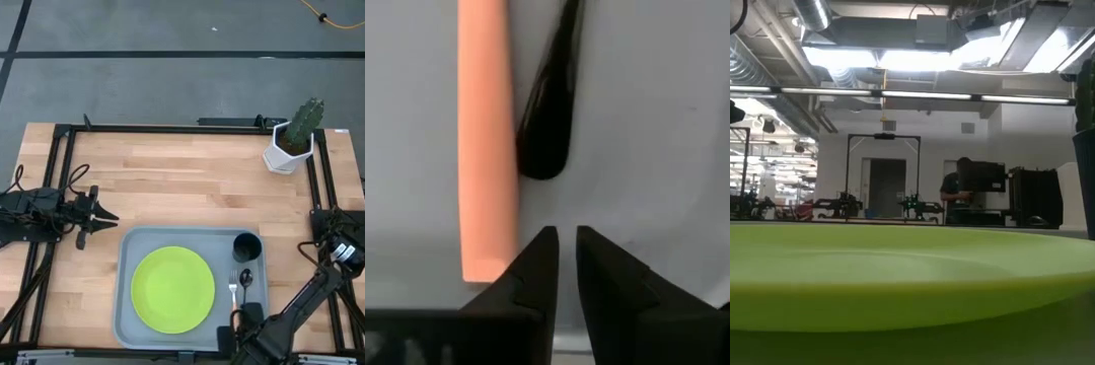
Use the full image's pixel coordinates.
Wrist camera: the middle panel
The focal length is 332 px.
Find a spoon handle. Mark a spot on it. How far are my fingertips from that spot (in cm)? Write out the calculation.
Where the fingertips would meet: pixel (569, 239), depth ≈ 10.9 cm
Spoon handle: pixel (546, 122), depth ≈ 10.3 cm
Forward = object depth - fingertip depth = 10.3 - 10.9 = -0.6 cm
Right of the fingertips ≈ -0.8 cm
Down from the fingertips ≈ -3.7 cm
Total distance = √(forward² + right² + down²) = √((-0.6)² + (-0.8)² + (-3.7)²) = 3.8 cm
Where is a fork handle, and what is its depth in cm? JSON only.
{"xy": [487, 143], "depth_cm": 9.5}
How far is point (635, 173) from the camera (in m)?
0.110
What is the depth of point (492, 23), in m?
0.088
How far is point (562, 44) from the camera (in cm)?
9.7
